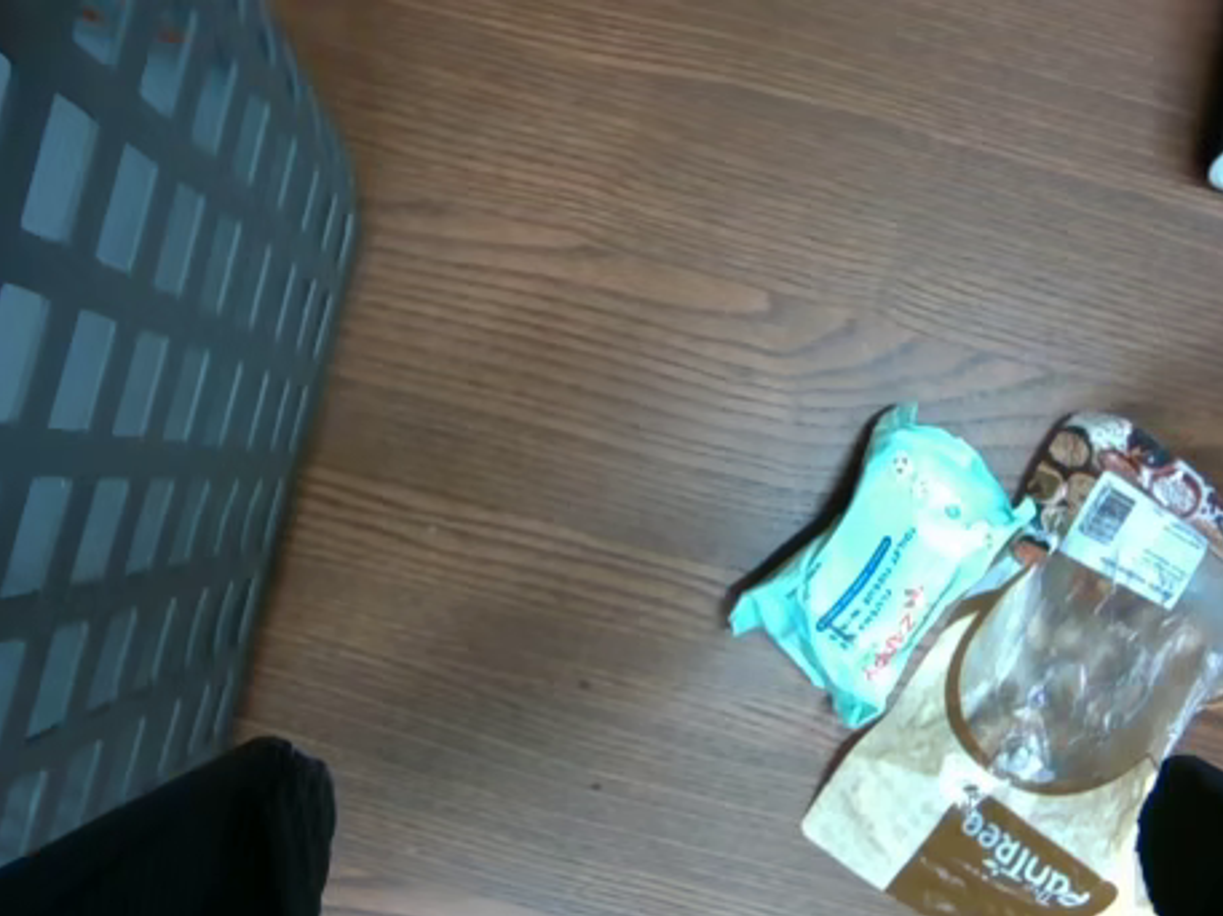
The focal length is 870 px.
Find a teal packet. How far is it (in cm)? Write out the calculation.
Position in the image: (847, 606)
Edges: (802, 666), (971, 448)
Size in pixels = √((971 - 802)² + (666 - 448)²) = 276 px
Actual size ≈ 11.6 cm
Depth = focal length · actual size / size in pixels = 870 · 11.6 / 276 = 36.6 cm
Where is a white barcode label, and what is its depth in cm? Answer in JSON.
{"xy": [1133, 539], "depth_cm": 36.1}
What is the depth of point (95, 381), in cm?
19.9
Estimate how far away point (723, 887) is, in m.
0.379
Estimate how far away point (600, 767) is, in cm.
37.7
